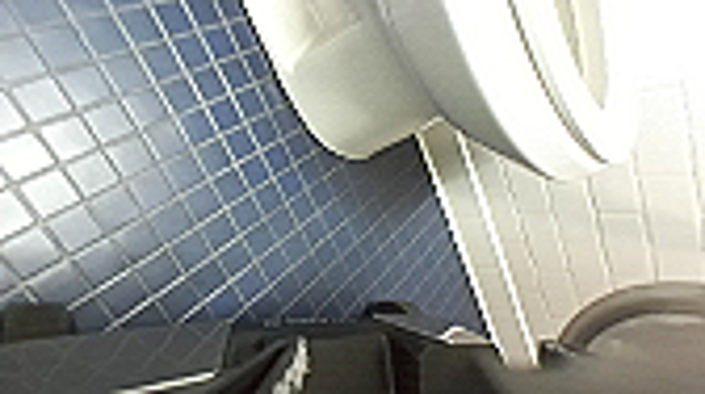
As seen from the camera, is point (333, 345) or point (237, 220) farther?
point (237, 220)

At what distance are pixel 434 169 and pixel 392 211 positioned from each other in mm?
189

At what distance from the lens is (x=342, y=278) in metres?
0.70

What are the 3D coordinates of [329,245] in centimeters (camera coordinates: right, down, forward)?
(-3.4, 6.9, 68.5)

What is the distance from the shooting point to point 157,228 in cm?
51.3

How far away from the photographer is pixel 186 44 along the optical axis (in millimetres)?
566

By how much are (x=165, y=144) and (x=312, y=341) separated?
0.34 meters

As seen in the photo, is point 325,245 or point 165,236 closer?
point 165,236

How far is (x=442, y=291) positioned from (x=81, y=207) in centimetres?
73.3

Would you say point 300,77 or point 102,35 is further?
point 300,77

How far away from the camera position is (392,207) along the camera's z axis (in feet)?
2.63

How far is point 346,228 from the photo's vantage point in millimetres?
713

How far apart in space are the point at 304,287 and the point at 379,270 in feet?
0.60

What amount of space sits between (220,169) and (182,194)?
7.0 centimetres

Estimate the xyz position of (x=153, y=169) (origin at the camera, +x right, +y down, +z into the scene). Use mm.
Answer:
(-268, -52, 517)

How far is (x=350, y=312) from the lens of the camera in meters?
0.70

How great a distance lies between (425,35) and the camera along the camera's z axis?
1.303ft

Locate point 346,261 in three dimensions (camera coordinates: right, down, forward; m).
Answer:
(-0.003, 0.103, 0.706)

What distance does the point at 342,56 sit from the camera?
55.8 cm

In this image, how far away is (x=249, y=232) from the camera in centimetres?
58.8

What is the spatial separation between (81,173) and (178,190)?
0.377 ft
